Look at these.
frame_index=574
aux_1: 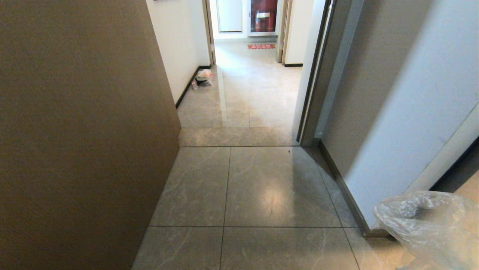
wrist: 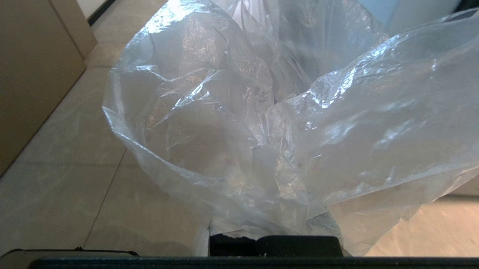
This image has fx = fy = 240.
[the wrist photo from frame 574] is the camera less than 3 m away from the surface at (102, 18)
Yes
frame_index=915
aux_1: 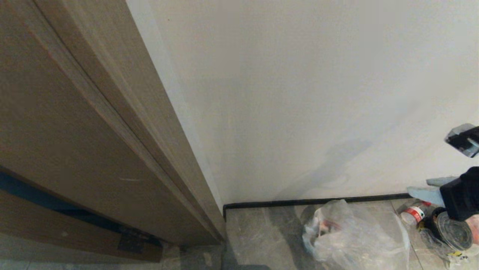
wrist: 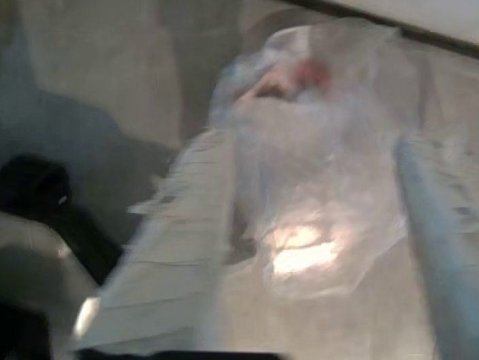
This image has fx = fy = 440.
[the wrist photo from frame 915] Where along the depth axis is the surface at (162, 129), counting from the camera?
0.688 m
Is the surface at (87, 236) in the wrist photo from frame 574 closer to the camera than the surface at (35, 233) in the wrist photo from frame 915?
No
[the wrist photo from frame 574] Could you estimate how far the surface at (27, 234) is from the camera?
0.700 m
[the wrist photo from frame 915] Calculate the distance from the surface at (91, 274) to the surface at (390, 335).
0.487 m
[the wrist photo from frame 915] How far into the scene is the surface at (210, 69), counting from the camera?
0.666 m
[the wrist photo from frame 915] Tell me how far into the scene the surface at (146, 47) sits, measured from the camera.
0.670 m
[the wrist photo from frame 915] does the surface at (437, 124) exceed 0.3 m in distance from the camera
Yes
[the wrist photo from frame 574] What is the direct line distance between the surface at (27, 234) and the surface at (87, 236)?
0.177 m
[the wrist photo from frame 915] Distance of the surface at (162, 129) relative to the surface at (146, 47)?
0.123 m
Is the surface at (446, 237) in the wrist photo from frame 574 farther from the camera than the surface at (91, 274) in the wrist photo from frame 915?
Yes
